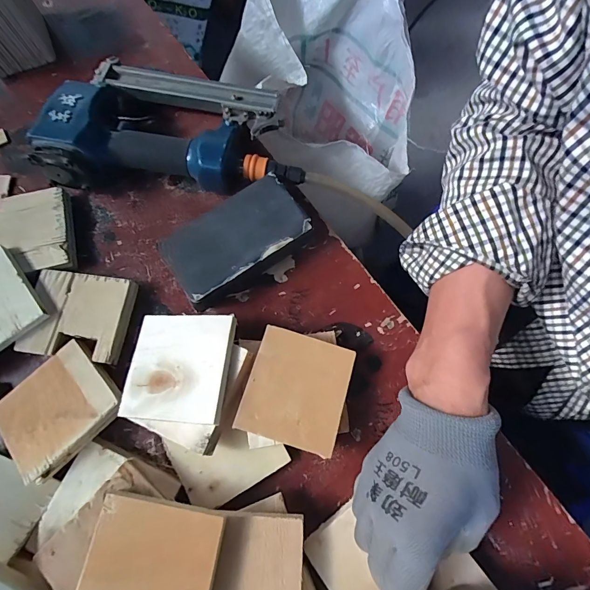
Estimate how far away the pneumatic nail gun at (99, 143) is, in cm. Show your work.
Edges: (29, 156), (303, 170)
True size ≈ 29.9 cm
Size in pixels = √((303 − 29)² + (170 − 156)²) = 274 px
Focal length ≈ 360 px
Distance from the camera = focal length × true size ÷ size in pixels = 360 × 29.9 ÷ 274 = 39.3 cm
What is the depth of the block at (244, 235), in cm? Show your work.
Edges: (176, 280), (298, 203)
True size ≈ 14.4 cm
Size in pixels = √((298 − 176)² + (280 − 203)²) = 144 px
Distance from the camera = focal length × true size ÷ size in pixels = 360 × 14.4 ÷ 144 = 36.0 cm
